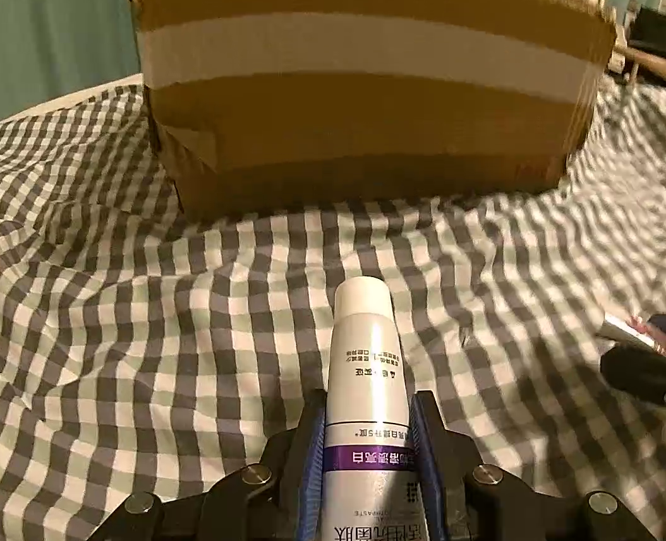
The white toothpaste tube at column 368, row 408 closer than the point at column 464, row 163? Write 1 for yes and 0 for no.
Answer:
1
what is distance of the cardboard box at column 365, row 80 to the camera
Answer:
17.5 cm
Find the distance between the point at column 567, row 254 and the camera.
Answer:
21.1 cm
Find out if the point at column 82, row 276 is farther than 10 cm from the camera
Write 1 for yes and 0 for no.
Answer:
1
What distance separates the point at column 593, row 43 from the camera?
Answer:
16.4 cm
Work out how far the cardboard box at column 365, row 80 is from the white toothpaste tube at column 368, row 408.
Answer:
15.1 cm
